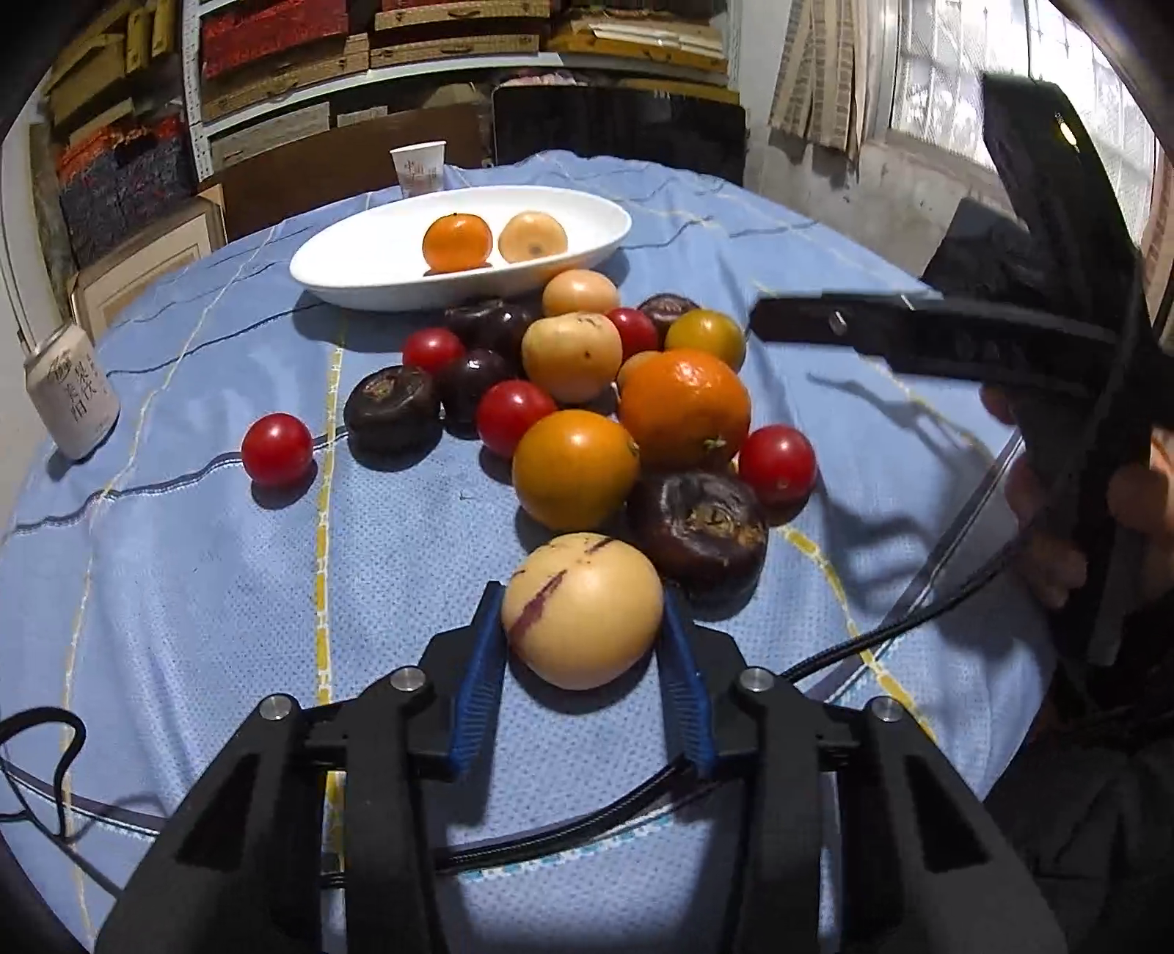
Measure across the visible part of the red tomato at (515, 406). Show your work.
Real size ≈ 2.7 cm
Endpoints: (483, 441), (535, 385)
Apparent size = √((535 - 483)² + (441 - 385)²) = 76 px
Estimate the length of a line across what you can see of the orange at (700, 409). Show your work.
Real size ≈ 4.4 cm
Endpoints: (618, 409), (750, 409)
Apparent size = 750 - 618 = 132 px
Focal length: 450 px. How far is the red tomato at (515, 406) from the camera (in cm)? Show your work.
Depth = focal length · real size / apparent size = 450 · 2.7 / 76 = 16.0 cm
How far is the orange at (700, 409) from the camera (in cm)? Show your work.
Depth = focal length · real size / apparent size = 450 · 4.4 / 132 = 15.0 cm
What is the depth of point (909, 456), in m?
0.17
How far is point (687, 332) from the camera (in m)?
0.18
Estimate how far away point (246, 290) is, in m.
0.31
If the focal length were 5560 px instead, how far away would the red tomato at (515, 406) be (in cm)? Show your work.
Depth = focal length · real size / apparent size = 5560 · 2.7 / 76 = 197.5 cm
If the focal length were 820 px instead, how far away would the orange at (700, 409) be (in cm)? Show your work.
Depth = focal length · real size / apparent size = 820 · 4.4 / 132 = 27.3 cm
